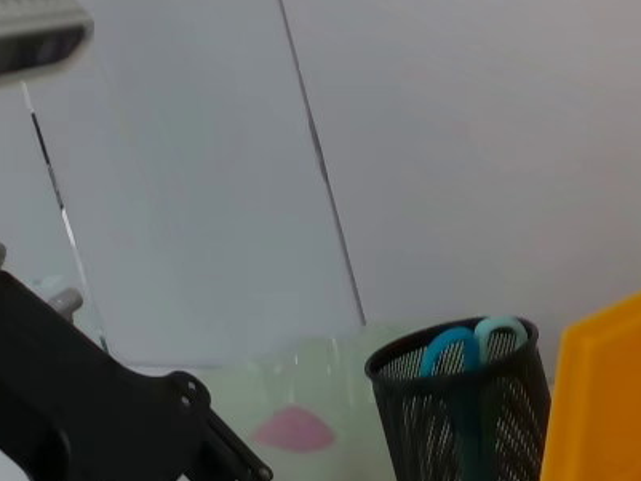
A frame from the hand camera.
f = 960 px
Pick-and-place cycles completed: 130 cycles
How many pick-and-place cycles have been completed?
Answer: 130 cycles have been completed.
Estimate depth: the spot seen at (323,454). Measure in centimetres.
Answer: About 52.4 cm
Estimate depth: the spot seen at (299,430). Measure in centimetres.
Answer: About 58.0 cm
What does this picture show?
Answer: A tilted close view of a pale panelled wall, with a black mesh holder containing blue-handled scissors, a bright orange-yellow object at the right edge, a black mechanical part at the lower left and a pink shape on a pale green surface.
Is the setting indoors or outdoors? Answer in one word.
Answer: Indoors
Which one is closer to the lens, pixel (589,152) or pixel (149,224), in this image?
Answer: Pixel (589,152)
Is pixel (88,269) nearer the camera than pixel (597,99), or is it the reverse?
Answer: Pixel (597,99)
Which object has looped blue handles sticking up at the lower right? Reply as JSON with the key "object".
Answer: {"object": "scissors"}
